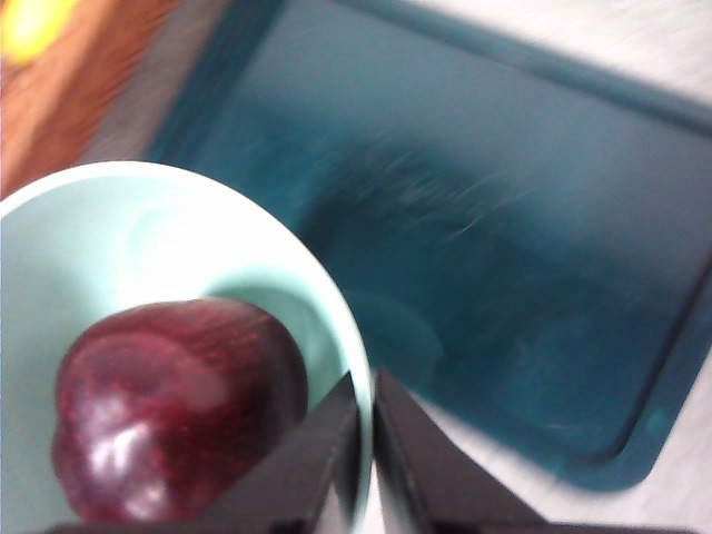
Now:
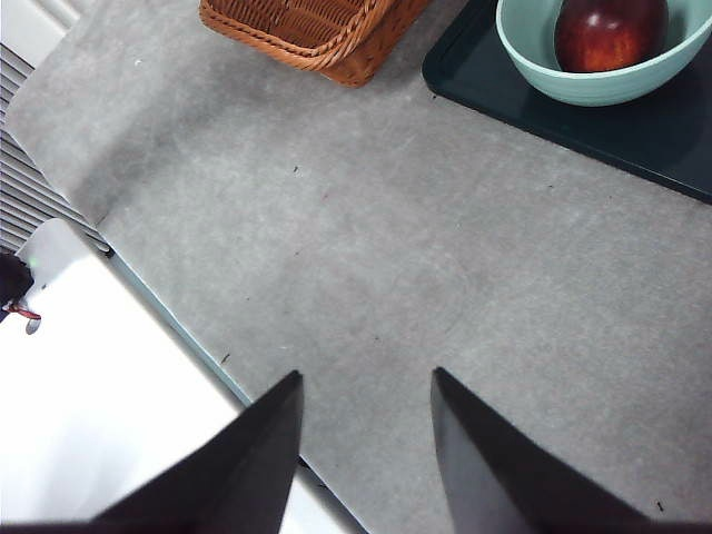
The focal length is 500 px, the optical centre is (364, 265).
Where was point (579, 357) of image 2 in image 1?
out of view
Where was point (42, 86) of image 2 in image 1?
out of view
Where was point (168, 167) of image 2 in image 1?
out of view
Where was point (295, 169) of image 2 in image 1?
out of view
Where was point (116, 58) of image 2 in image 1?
out of view
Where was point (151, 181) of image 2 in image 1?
out of view
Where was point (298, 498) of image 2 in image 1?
out of view
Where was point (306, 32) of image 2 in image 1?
out of view
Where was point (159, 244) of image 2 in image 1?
out of view
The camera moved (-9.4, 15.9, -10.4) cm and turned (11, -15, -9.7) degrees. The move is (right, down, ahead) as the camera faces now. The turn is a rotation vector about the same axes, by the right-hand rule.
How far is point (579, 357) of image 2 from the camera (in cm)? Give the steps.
Same point in image 1: out of view, so can't triangulate
Depth by eye ≈ 26.8 cm
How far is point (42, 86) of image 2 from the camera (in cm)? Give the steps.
Same point in image 1: out of view, so can't triangulate
Depth by eye ≈ 64.3 cm
